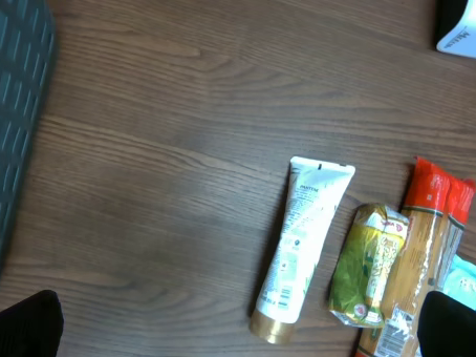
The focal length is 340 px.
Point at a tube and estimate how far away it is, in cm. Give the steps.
Location: (319, 177)
Edge pixels: (278, 342), (323, 162)
Size in pixels = √((323 − 278)² + (342 − 162)²) = 186 px
Physical size ≈ 20.6 cm
Depth = focal length × physical size ÷ size in pixels = 340 × 20.6 ÷ 186 = 37.7 cm
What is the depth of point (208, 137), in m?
0.411
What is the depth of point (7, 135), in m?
0.301
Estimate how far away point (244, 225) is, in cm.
41.0
